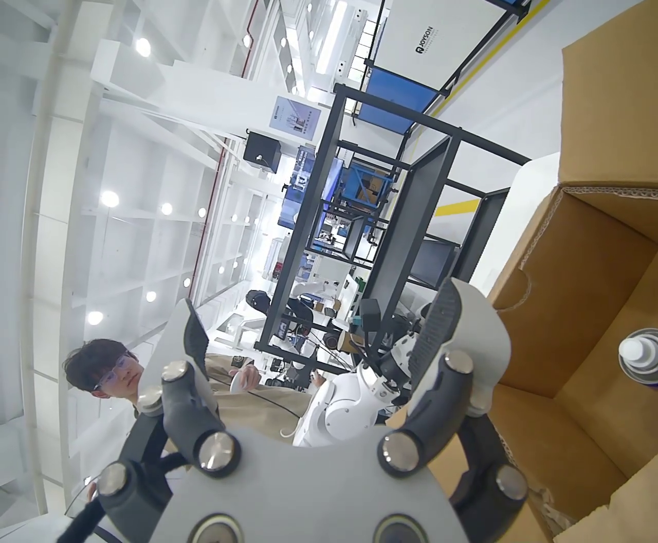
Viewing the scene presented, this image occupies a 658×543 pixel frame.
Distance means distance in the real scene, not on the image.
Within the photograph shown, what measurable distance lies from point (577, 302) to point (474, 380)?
26.1 cm

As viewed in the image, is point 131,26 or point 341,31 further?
point 341,31

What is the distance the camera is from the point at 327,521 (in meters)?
0.046

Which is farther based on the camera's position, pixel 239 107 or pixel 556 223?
pixel 239 107

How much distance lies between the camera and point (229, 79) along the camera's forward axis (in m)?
2.747

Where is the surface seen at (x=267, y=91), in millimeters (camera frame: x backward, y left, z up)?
(-2792, 635, 2064)

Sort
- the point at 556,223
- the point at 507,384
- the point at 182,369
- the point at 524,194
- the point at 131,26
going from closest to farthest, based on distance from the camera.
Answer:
the point at 182,369 → the point at 556,223 → the point at 507,384 → the point at 524,194 → the point at 131,26

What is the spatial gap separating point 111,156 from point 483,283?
12.717 feet

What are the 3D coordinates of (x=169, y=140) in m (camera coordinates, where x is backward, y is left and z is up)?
(-3.457, 2.193, 1.850)

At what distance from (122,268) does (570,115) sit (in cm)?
448.2

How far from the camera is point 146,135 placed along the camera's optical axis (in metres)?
3.128

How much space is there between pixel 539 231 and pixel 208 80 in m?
3.641

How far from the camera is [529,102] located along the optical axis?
1431 mm

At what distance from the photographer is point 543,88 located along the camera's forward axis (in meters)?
1.343

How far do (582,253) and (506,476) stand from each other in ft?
0.872

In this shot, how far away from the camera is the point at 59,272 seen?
2397 mm

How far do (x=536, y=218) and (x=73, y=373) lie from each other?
119.9 centimetres

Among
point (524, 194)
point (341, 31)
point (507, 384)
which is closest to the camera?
point (507, 384)

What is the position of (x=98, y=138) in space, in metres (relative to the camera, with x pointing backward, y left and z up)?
(-2.577, 2.475, 1.461)

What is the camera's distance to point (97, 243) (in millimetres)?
2967

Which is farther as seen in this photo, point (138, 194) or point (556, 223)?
point (138, 194)

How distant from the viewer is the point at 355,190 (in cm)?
319.8

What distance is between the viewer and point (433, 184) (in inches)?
26.37
